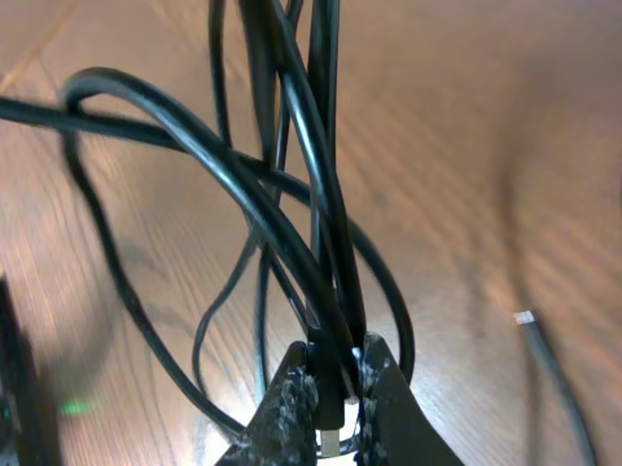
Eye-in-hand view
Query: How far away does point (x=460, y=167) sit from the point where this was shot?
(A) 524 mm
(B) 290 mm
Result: B
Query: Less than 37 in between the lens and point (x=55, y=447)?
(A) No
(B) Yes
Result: B
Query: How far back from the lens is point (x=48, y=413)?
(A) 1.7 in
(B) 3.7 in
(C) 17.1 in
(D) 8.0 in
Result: C
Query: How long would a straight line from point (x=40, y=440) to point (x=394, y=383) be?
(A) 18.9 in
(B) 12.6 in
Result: A
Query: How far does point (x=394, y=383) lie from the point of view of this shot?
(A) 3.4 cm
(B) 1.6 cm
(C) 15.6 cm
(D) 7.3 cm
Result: D
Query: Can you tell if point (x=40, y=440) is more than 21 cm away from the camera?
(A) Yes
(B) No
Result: A
